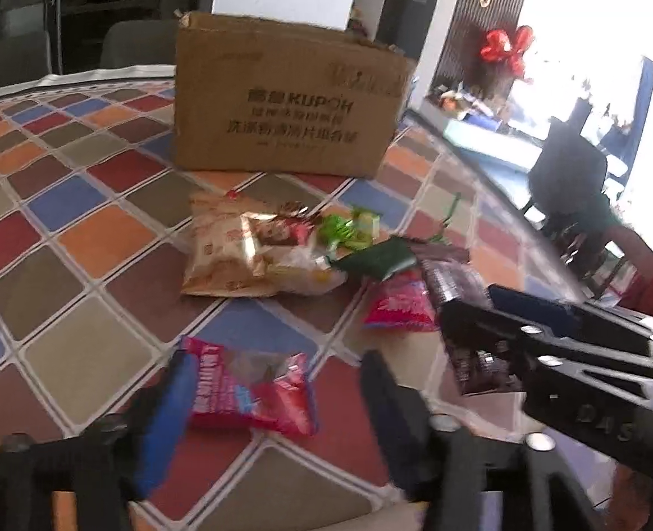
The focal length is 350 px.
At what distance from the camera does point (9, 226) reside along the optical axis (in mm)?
209

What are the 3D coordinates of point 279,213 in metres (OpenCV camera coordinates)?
(-0.038, -0.044, 0.284)

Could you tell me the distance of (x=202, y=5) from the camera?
3.403ft

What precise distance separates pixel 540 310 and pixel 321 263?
137 mm

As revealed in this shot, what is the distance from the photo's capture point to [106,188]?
27.5 cm

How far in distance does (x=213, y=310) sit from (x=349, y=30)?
383.1 centimetres

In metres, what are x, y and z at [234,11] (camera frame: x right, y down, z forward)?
(-0.334, -1.051, 1.106)

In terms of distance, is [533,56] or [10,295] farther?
[533,56]

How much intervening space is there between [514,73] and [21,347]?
305.9 centimetres

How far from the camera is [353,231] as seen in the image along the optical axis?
29.5 centimetres

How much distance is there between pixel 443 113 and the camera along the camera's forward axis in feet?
7.264

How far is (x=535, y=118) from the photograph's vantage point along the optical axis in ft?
8.755

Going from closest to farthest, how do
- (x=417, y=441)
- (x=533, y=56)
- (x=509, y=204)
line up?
(x=417, y=441) < (x=509, y=204) < (x=533, y=56)

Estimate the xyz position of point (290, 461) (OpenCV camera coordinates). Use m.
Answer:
(-0.016, 0.102, 0.160)

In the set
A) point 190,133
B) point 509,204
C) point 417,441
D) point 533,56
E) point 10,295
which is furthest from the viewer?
point 533,56

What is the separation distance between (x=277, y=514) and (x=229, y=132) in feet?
1.009

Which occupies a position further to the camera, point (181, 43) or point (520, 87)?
point (520, 87)

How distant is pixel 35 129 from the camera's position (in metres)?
0.330

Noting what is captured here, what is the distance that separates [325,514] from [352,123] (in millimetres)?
330

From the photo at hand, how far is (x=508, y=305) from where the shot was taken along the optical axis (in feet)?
0.553

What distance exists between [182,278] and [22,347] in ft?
0.413

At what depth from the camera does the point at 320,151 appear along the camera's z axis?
0.349m

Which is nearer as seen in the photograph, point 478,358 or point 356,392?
point 478,358
